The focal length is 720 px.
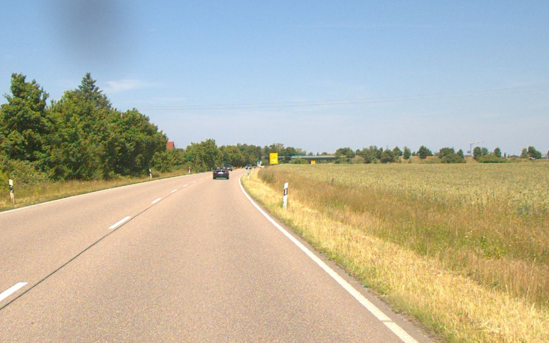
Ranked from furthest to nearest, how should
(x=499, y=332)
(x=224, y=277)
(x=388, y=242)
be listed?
1. (x=388, y=242)
2. (x=224, y=277)
3. (x=499, y=332)

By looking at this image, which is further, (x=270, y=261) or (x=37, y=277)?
(x=270, y=261)

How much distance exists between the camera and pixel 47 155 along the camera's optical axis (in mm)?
45294

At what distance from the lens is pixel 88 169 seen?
186 ft

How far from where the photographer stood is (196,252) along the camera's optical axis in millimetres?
12578

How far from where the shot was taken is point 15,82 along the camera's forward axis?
1832 inches

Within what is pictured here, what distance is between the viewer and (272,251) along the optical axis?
13.1 m

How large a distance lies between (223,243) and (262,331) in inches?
292

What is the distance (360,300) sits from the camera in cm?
847

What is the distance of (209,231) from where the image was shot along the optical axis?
1657 cm

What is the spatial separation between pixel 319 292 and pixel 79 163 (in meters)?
49.2

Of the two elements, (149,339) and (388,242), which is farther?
(388,242)

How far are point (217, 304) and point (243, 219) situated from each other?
12.1 meters

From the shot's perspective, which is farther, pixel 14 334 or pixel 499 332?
pixel 499 332

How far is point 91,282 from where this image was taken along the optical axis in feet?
30.3

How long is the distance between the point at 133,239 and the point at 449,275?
6.41 m

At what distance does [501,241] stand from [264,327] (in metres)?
6.66

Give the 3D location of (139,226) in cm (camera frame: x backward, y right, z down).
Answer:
(-1788, -337, 131)

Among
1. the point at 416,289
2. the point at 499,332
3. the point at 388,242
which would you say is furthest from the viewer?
the point at 388,242

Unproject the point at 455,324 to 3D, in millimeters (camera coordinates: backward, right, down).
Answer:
(-6953, 1690, 1369)

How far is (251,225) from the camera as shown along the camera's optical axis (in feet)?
61.0

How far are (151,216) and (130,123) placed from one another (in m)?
57.2

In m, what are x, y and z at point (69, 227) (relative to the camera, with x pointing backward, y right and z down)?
(-17.20, -4.95, 1.28)
